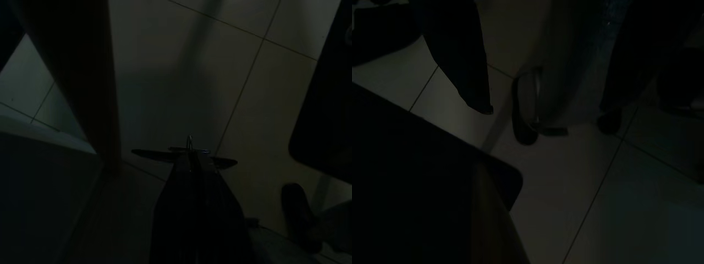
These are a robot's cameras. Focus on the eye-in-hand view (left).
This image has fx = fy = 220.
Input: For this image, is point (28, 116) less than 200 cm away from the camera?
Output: yes
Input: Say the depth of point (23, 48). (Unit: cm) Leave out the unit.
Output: 77.0
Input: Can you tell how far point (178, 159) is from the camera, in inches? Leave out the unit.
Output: 3.8
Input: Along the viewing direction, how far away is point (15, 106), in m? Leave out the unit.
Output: 0.728
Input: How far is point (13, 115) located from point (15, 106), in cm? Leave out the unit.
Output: 3.2
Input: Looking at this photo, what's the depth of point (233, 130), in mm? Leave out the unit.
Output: 680
